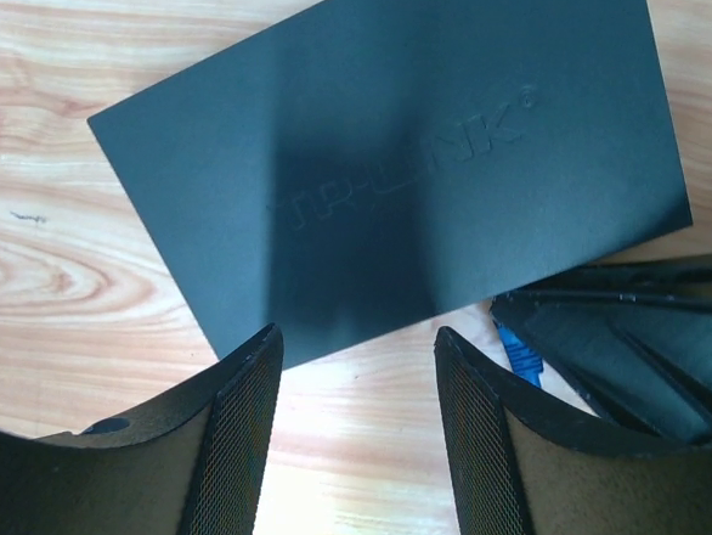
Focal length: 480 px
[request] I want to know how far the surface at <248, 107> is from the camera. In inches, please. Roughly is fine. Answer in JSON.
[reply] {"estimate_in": 5}
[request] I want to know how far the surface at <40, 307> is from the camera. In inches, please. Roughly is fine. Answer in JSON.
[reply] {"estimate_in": 8}
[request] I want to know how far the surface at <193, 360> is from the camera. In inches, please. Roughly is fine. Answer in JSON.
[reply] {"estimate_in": 8}
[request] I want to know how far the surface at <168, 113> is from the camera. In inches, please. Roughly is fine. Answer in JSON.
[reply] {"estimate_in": 5}
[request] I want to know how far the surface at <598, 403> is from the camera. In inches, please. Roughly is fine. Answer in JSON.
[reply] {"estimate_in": 6}
